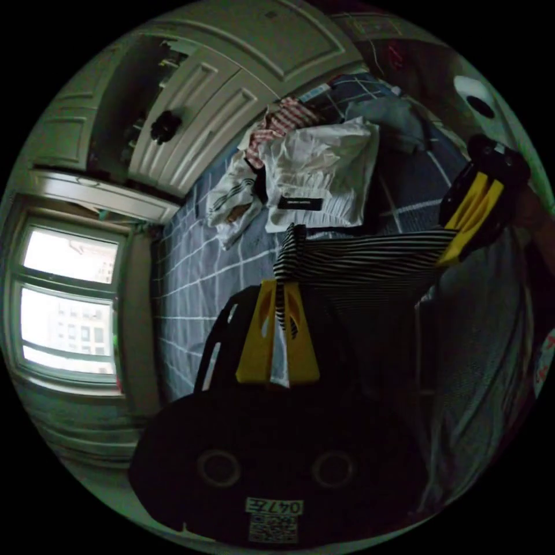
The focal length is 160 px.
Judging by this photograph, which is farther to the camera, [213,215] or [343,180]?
[213,215]

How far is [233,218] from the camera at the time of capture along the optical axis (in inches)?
34.35

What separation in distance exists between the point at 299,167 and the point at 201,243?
3.324 ft

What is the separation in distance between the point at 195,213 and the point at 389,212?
157.4 cm

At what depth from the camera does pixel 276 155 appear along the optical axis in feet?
1.898

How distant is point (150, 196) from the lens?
1292mm

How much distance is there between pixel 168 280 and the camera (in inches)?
67.76

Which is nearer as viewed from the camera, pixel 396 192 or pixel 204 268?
pixel 396 192

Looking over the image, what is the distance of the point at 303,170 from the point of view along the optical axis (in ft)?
1.571

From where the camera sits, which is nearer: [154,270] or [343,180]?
[343,180]

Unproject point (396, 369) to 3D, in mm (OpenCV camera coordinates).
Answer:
(356, 265, 376)

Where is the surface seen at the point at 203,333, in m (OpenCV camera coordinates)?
(-0.547, 0.361, 1.056)

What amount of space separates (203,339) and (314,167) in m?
1.123

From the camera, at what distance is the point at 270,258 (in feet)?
2.407

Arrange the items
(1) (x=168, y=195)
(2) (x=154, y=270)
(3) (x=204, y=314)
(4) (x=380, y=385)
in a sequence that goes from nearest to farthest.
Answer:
(4) (x=380, y=385), (3) (x=204, y=314), (1) (x=168, y=195), (2) (x=154, y=270)

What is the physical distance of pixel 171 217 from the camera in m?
1.782

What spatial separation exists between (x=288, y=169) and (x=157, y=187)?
173.5 cm

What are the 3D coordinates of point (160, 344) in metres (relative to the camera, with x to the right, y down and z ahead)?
(-1.603, 0.835, 1.745)

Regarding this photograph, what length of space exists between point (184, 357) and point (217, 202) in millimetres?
1310

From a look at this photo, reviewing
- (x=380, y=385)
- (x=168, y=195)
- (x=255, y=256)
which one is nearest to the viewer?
(x=380, y=385)

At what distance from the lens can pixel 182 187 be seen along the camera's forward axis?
56.26 inches

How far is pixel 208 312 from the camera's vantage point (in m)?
1.034

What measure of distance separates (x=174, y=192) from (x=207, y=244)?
1051mm
